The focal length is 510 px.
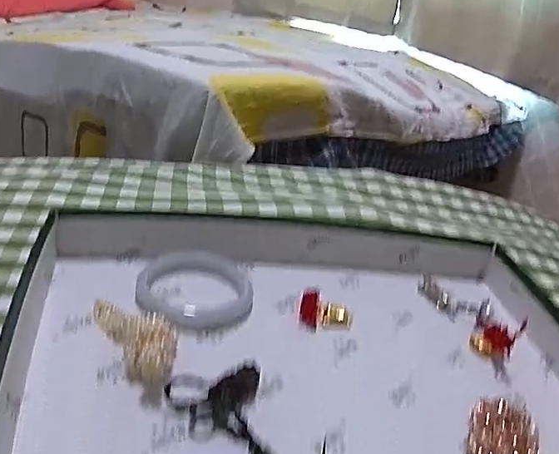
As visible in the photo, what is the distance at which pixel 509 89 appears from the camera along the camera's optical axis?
1.697 metres

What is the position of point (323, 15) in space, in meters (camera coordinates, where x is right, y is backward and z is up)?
(0.190, -1.960, 0.875)

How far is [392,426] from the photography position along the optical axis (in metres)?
0.235

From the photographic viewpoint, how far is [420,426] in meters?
0.239

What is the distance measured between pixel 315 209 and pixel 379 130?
0.529 metres

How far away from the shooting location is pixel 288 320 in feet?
0.980

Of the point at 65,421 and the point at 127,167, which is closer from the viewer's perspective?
the point at 65,421

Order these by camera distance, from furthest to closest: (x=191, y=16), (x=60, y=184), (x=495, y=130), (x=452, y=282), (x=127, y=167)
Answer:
(x=191, y=16) > (x=495, y=130) > (x=127, y=167) > (x=60, y=184) > (x=452, y=282)

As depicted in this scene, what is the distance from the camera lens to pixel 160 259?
0.315 meters

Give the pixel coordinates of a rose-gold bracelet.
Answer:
(504, 430)

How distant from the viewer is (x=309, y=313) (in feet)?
0.977

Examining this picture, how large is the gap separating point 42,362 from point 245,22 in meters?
1.810

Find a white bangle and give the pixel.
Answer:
(193, 290)

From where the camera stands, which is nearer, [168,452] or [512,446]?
[168,452]

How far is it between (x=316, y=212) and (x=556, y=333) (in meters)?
0.217

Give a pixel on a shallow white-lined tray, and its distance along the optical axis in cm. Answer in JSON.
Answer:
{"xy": [11, 340], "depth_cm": 20.0}

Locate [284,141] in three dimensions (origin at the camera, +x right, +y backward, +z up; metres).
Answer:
(0.008, -0.706, 0.119)

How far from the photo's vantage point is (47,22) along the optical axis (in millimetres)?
1507

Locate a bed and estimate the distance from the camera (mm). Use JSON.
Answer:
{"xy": [186, 74], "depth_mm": 619}

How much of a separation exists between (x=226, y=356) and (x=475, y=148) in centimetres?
136.5

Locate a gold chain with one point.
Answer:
[141, 340]

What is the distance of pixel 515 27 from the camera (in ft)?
4.993
